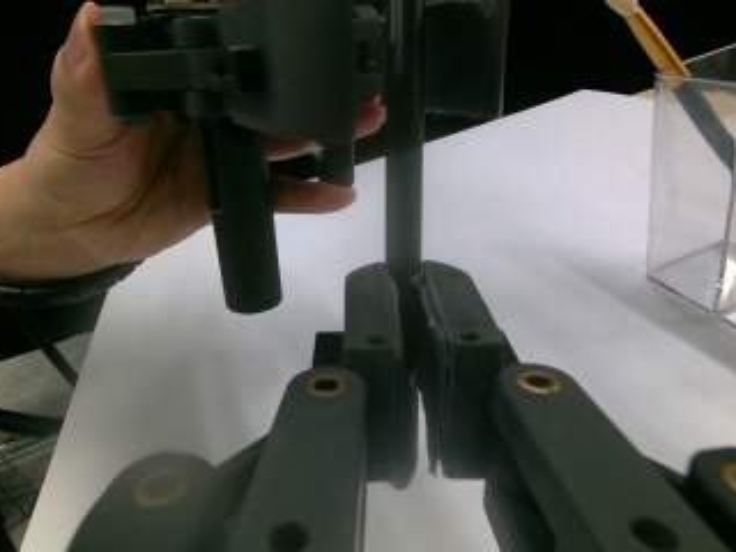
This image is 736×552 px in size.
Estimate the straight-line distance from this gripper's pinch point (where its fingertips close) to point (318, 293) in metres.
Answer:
0.206

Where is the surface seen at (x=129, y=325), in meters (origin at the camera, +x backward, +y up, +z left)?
(-0.332, -0.033, 0.160)

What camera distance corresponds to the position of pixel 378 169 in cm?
48.0

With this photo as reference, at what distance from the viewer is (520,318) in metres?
0.250

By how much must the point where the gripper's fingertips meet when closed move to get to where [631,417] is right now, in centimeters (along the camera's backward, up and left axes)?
(-7.5, -4.7, -9.2)

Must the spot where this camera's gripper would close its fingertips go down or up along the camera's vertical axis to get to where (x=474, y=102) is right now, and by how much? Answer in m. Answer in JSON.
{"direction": "up", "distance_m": 0.038}

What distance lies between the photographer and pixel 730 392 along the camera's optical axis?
18.6cm

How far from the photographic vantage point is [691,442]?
17.4 cm

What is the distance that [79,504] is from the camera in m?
0.213

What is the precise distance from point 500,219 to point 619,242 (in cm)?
7.9

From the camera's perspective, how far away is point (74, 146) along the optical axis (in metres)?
0.162

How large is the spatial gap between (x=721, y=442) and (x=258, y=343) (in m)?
0.215

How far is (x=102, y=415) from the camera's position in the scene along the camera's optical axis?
0.260m

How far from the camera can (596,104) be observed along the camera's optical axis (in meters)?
0.483

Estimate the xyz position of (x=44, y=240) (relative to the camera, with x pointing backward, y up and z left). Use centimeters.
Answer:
(-19.9, 1.4, 13.1)

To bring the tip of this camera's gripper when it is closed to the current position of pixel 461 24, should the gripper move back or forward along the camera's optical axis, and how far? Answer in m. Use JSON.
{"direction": "back", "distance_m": 0.025}

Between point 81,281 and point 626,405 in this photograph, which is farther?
point 81,281

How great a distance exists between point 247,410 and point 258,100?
18.3cm

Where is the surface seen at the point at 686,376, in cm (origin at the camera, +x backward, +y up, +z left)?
(-19.7, -3.9, -12.5)

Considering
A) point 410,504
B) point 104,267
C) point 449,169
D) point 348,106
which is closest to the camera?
point 348,106

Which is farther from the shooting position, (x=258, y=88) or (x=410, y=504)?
(x=410, y=504)

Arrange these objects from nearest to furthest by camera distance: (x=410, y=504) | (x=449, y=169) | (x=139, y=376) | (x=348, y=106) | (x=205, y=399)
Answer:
1. (x=348, y=106)
2. (x=410, y=504)
3. (x=205, y=399)
4. (x=139, y=376)
5. (x=449, y=169)

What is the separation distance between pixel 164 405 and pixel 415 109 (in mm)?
226

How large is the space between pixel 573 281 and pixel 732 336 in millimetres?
74

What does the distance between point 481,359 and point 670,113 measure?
184 mm

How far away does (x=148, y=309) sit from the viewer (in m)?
0.345

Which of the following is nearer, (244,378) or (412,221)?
(412,221)
